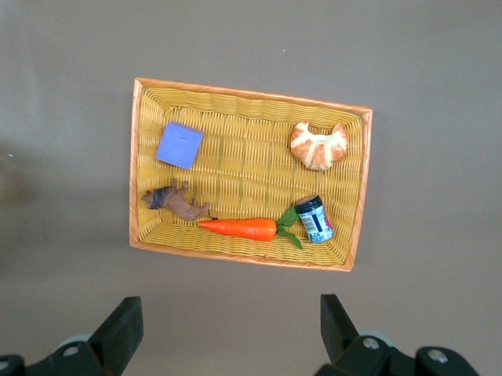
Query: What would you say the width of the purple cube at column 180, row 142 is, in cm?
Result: 6.0 cm
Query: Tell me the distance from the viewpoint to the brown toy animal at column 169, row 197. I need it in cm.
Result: 52.1 cm
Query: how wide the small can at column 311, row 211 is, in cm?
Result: 4.3 cm
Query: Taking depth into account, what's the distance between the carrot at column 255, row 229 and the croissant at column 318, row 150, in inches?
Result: 7.0 in
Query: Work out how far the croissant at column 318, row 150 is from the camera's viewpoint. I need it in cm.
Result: 52.0 cm
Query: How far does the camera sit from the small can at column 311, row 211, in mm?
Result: 535 mm
